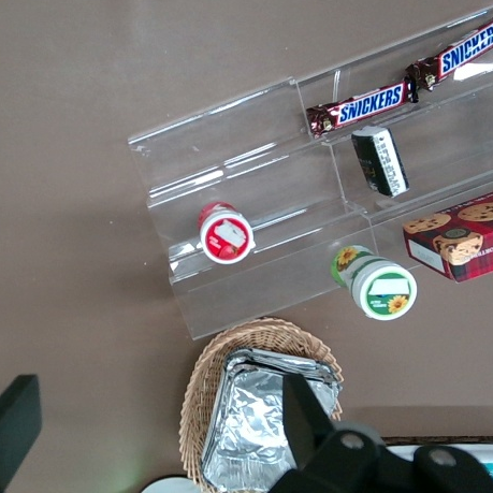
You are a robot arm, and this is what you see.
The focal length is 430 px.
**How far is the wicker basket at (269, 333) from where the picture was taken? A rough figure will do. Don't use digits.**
Six hundred nine millimetres.

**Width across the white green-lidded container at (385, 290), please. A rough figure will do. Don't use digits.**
Forty-seven millimetres.

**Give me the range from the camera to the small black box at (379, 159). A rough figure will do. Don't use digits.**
Four hundred forty-three millimetres.

